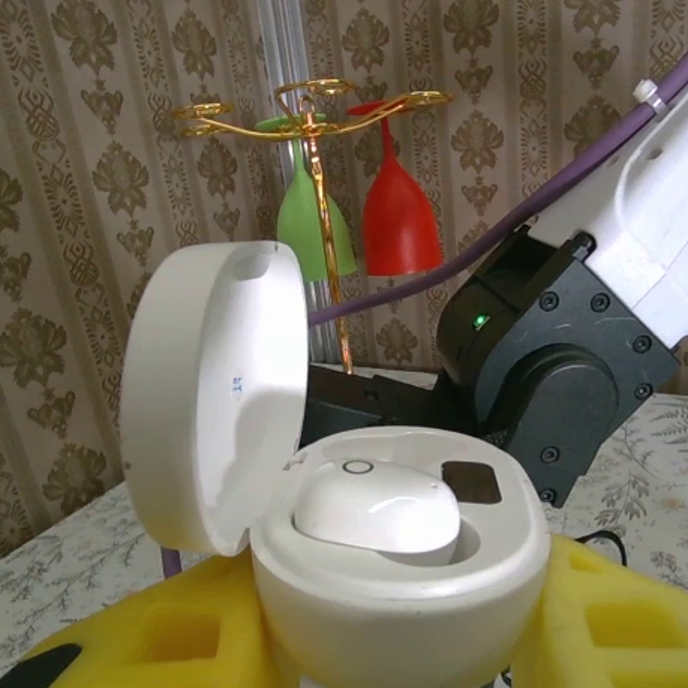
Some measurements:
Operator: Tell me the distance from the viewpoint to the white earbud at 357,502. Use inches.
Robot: ~2.7 inches
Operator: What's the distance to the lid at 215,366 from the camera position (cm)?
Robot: ~8.0 centimeters
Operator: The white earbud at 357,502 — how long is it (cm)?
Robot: ~2.0 centimeters
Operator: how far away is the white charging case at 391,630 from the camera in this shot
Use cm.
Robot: ~6.1 centimeters
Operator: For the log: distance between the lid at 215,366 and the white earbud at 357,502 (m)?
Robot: ~0.028 meters
